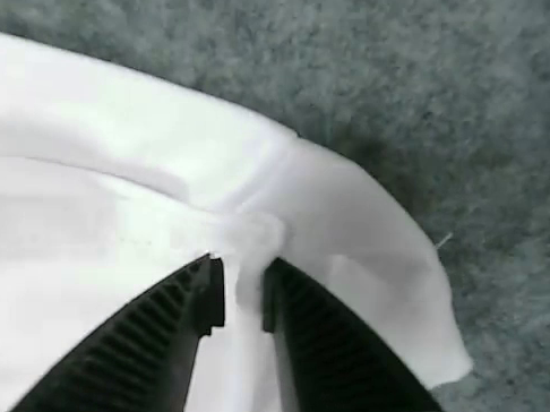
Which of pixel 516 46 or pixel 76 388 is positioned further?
pixel 516 46

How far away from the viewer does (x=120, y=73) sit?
0.112m

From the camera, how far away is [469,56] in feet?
0.362

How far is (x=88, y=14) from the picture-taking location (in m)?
0.107

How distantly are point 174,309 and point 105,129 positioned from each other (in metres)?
0.044

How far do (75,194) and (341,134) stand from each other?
0.216 ft

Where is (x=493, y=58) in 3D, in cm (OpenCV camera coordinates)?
(4.6, -3.1, 11.0)

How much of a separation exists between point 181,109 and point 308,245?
0.046m

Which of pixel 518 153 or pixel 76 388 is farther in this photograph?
pixel 518 153

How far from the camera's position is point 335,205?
125mm

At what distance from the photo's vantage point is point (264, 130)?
118 mm

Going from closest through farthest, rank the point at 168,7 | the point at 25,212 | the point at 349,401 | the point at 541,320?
the point at 349,401, the point at 168,7, the point at 25,212, the point at 541,320

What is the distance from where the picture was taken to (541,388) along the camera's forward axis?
0.576ft

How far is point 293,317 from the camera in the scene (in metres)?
0.108

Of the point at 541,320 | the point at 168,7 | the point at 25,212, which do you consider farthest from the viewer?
the point at 541,320

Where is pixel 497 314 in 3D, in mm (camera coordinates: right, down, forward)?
(66, 32, 156)

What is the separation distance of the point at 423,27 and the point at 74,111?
0.255 ft

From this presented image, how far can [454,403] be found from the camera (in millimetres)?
182

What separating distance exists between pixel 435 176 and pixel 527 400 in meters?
0.101

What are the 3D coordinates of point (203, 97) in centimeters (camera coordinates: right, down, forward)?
(-1.6, -2.4, 11.5)

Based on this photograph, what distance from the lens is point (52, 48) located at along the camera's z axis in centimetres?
11.0

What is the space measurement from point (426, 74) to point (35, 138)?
0.089 meters

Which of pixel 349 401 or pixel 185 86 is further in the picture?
pixel 185 86
